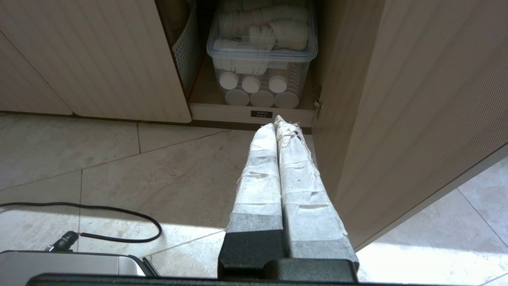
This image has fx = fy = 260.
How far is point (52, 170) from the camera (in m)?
0.833
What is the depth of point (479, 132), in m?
0.218
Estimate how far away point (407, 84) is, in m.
0.324
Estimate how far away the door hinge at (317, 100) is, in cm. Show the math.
True size ≈ 10.4 cm
Endpoints: (317, 86), (318, 119)
Apparent size = √((318 - 317)² + (119 - 86)²) = 33 px
Distance = focal length · true size / apparent size = 260 · 10.4 / 33 = 81.9 cm
